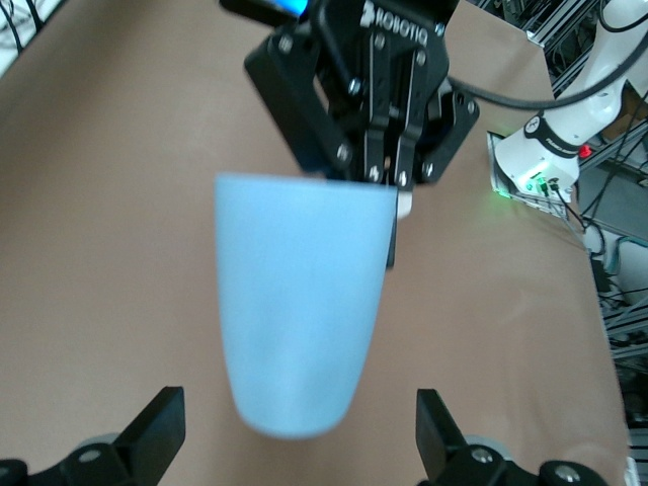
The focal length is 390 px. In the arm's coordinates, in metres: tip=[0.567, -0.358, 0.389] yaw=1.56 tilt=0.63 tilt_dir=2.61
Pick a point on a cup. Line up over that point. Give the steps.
Cup: at (300, 315)
Spot straight below the gripper: (300, 396)
Offset right in the picture ≈ -0.005 m
Offset up in the picture ≈ 0.029 m
Picture right, in the arm's axes = (cos(yaw), sin(yaw)) = (cos(1.56), sin(1.56)) = (0.011, 1.000)
Picture up, in the arm's axes = (-sin(yaw), cos(yaw)) = (-1.000, 0.011)
Move = offset right * picture right + offset up * picture up = -0.005 * (0.011, 1.000) + 0.029 * (-1.000, 0.011) = (-0.029, -0.005) m
Goal = tip + move = (0.567, -0.358) + (-0.029, -0.005) = (0.538, -0.363) m
Length of the move = sqrt((-0.029)^2 + (-0.005)^2) = 0.029 m
Lined up already (within 0.02 m)? 0.029 >= 0.02, so no
